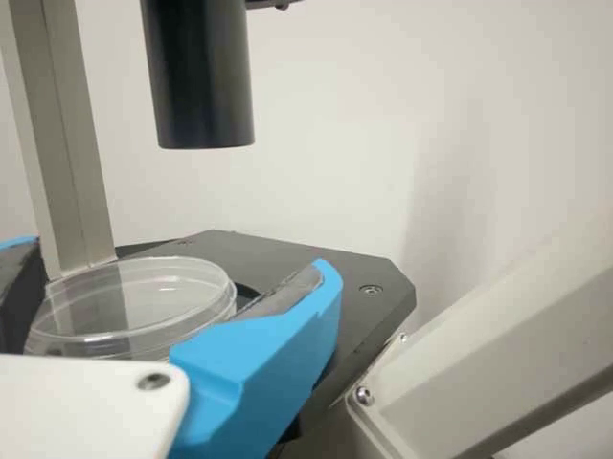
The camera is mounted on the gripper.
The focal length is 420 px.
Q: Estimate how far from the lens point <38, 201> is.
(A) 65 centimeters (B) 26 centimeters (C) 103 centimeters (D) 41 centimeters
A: (B) 26 centimeters
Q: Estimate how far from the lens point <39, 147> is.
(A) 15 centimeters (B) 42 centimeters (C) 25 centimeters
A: (C) 25 centimeters
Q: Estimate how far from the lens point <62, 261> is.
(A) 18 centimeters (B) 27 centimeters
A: (B) 27 centimeters
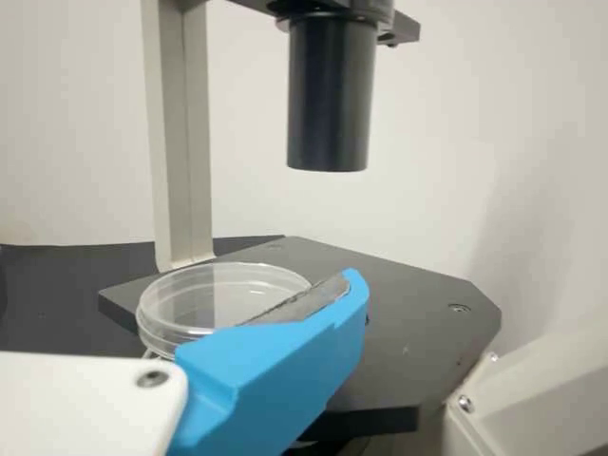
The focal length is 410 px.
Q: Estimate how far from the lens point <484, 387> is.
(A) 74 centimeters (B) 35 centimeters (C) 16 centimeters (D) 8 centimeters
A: (C) 16 centimeters
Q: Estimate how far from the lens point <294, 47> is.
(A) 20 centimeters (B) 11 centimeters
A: (A) 20 centimeters
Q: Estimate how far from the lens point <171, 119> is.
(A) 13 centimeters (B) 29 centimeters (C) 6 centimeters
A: (B) 29 centimeters
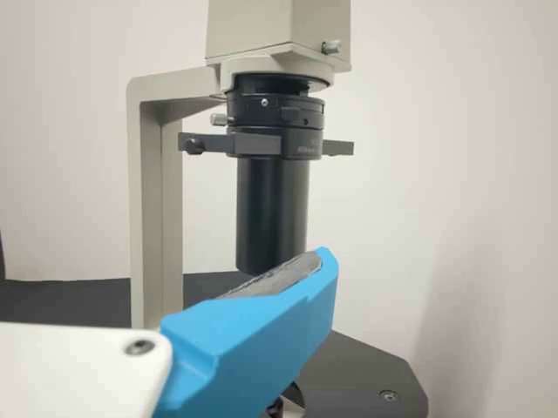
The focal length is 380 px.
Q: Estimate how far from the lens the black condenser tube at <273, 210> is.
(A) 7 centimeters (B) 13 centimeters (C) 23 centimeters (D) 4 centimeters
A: (C) 23 centimeters
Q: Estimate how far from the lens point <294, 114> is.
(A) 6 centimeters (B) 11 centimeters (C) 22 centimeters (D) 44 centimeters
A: (C) 22 centimeters
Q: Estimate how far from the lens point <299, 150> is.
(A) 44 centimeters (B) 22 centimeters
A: (B) 22 centimeters
